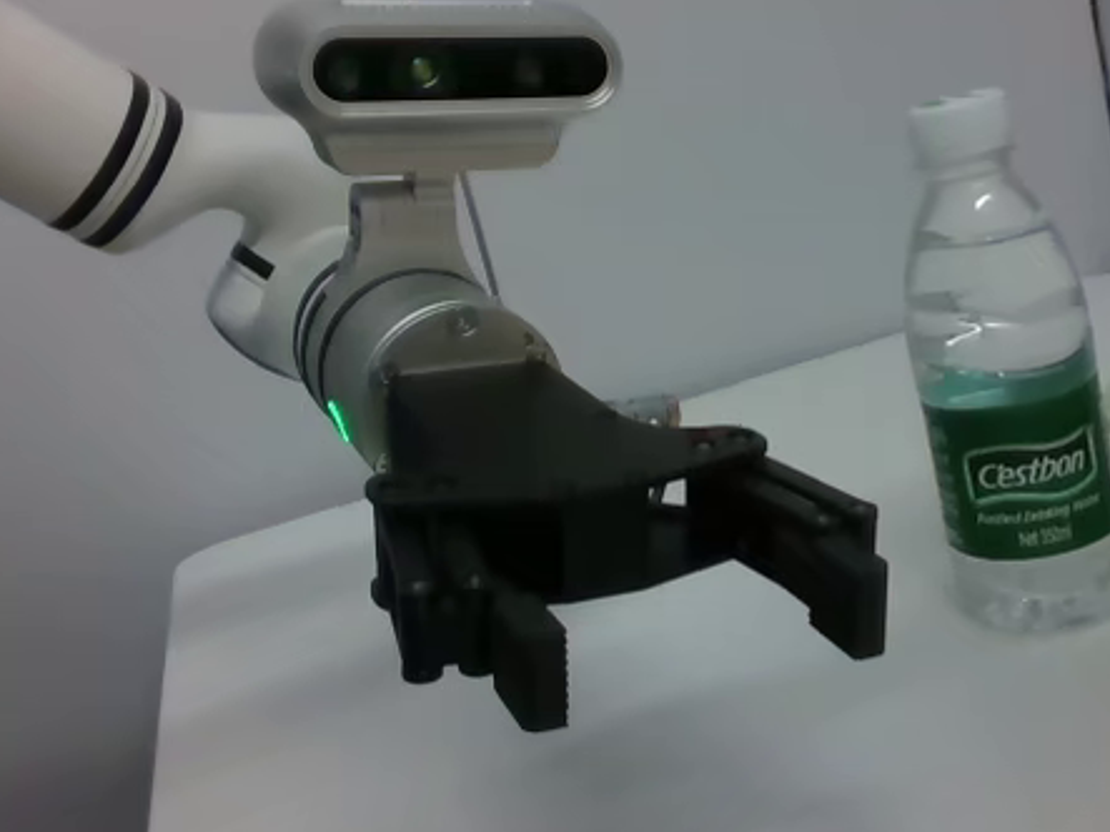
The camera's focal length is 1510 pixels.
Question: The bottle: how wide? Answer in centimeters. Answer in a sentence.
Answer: It's about 5.8 centimetres across.

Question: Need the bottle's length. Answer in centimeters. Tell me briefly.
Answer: Approximately 17.6 centimetres.

